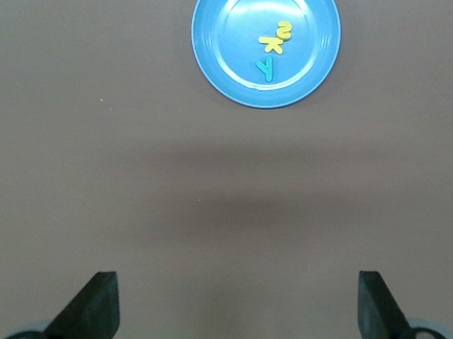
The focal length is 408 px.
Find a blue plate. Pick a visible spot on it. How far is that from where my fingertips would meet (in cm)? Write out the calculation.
Where the fingertips would meet: at (240, 280), depth ~ 16.4 cm
Blue plate: at (231, 12), depth ~ 54.9 cm
Ahead = object depth - fingertip depth = 54.9 - 16.4 = 38.5 cm
Right of the fingertips ~ -3.6 cm
Down from the fingertips ~ -21.8 cm
Distance = sqrt(ahead**2 + right**2 + down**2) = sqrt(38.5**2 + (-3.6)**2 + (-21.8)**2) = 44.4 cm
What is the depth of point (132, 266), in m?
0.624
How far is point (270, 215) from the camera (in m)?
0.609
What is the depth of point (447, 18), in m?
0.559
